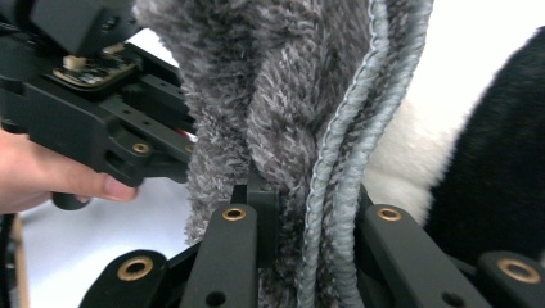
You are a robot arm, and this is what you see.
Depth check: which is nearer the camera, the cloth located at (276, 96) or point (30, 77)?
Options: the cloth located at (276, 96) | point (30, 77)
the cloth located at (276, 96)
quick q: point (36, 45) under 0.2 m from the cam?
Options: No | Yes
Yes
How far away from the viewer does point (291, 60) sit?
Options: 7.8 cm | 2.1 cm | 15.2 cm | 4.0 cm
7.8 cm
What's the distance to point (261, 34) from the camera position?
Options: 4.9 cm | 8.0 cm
8.0 cm
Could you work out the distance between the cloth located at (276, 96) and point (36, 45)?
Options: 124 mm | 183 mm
124 mm
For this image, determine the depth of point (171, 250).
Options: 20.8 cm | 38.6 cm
20.8 cm
